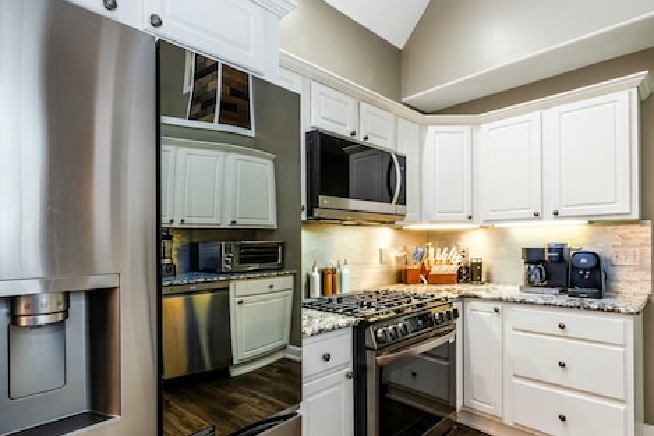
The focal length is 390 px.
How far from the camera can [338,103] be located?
8.07ft

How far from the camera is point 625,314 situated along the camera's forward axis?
6.56 ft

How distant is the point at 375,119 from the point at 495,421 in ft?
7.35

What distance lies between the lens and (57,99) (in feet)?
2.87

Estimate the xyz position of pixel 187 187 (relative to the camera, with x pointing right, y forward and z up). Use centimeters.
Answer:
(-37, 107, 8)

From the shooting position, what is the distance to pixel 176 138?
3.49 ft

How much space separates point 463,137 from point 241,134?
7.63ft

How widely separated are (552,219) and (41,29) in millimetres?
2826

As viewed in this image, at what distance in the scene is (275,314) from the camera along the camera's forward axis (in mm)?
1303

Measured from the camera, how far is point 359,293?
2747 millimetres

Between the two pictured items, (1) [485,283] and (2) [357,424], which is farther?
(1) [485,283]

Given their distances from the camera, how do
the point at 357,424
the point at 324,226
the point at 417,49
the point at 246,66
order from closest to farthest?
the point at 246,66, the point at 357,424, the point at 324,226, the point at 417,49

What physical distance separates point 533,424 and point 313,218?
1889 millimetres

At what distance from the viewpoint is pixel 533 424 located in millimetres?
2328

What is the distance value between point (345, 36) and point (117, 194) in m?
2.48

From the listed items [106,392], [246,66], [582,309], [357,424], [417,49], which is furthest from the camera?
[417,49]

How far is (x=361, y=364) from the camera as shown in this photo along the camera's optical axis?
1.82 m

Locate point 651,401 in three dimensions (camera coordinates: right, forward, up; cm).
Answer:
(213, 239, -121)

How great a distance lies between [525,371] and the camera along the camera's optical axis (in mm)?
2371

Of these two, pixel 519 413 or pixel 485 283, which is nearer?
pixel 519 413

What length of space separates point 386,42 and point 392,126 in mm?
884

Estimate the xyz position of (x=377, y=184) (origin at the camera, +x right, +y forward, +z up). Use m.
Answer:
(0.34, 2.57, 0.21)
